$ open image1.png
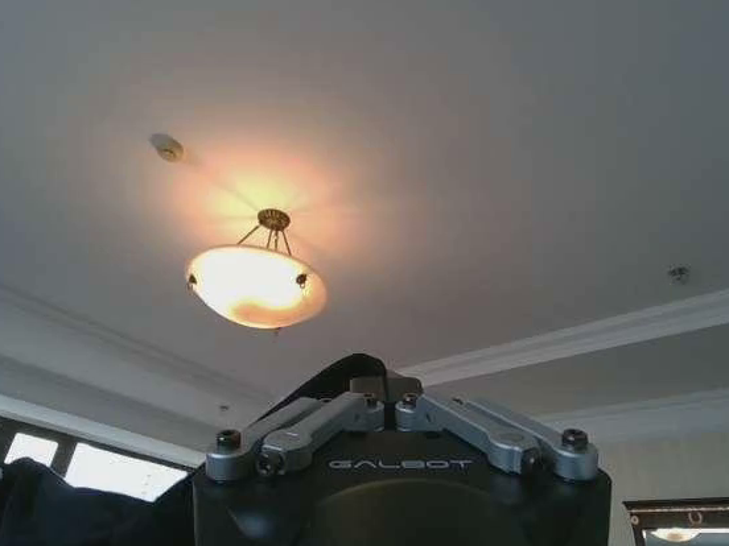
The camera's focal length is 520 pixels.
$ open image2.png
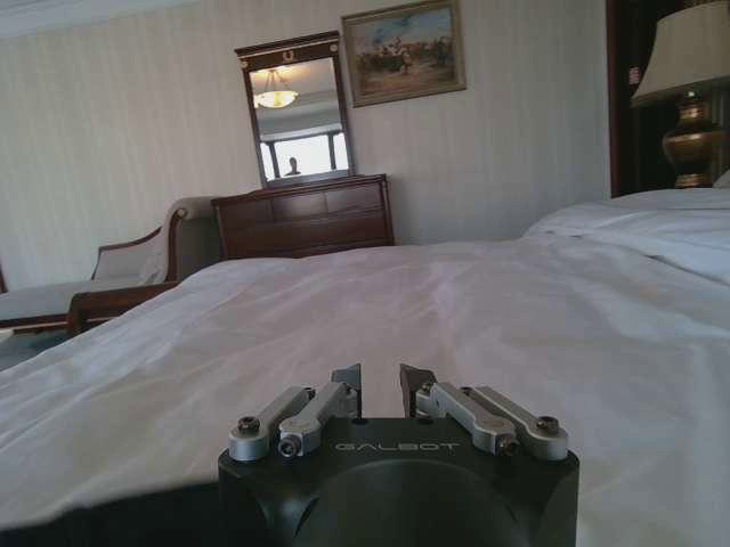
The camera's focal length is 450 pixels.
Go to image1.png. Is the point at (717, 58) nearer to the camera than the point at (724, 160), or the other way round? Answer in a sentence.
Of the point at (717, 58) and the point at (724, 160), the one nearer the lens is the point at (717, 58).
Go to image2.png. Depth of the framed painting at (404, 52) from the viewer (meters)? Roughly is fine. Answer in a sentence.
The distance between the lens and the framed painting at (404, 52) is 3.0 m.
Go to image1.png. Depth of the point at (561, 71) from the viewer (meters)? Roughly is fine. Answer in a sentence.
Measured from the camera, the point at (561, 71) is 1.5 m away.
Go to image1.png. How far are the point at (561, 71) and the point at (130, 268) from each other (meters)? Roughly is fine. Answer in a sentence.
The actual distance between the point at (561, 71) and the point at (130, 268) is close to 2.3 m.
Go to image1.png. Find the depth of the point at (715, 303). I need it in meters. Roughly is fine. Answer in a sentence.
The range from the camera to the point at (715, 303) is 2.5 m.
